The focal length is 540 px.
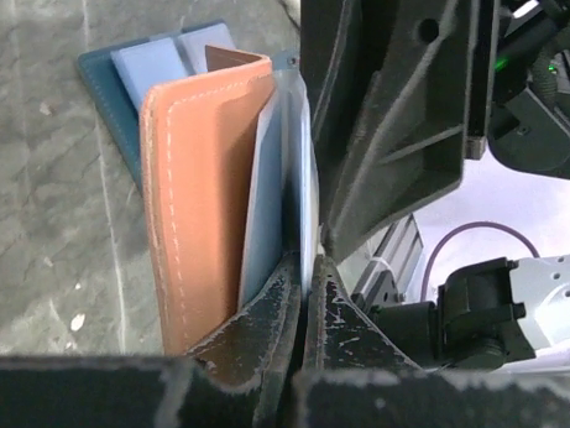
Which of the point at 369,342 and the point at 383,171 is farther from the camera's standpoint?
the point at 383,171

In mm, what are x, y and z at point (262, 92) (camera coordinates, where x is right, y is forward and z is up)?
(-4, 115, 26)

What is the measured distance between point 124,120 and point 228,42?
0.133 metres

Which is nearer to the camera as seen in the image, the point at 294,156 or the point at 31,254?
the point at 294,156

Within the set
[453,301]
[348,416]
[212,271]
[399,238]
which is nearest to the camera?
[348,416]

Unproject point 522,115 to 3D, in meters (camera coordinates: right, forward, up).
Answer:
(0.122, 0.263, 0.051)

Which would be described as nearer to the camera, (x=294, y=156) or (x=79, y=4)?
(x=294, y=156)

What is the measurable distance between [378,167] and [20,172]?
0.149m

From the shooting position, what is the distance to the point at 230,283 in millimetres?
114

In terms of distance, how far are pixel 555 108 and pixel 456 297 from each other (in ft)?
0.763

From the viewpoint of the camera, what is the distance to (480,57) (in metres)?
0.201

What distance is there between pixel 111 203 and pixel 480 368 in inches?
12.88

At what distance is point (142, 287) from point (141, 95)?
0.321 ft

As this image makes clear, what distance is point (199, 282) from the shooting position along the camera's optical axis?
0.107 meters

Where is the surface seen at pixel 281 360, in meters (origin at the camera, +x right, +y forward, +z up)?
(0.000, 0.079, -0.021)

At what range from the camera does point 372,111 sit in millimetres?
168

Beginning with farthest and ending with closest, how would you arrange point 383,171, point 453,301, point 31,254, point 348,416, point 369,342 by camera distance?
point 453,301 → point 31,254 → point 383,171 → point 369,342 → point 348,416

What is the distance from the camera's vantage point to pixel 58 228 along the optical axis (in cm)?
23.9

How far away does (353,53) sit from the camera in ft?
0.605

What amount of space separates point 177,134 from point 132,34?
23.8cm

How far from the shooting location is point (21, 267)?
220 mm

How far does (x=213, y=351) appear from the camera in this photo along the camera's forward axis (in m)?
0.082

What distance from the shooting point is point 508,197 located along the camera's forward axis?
27.48 inches
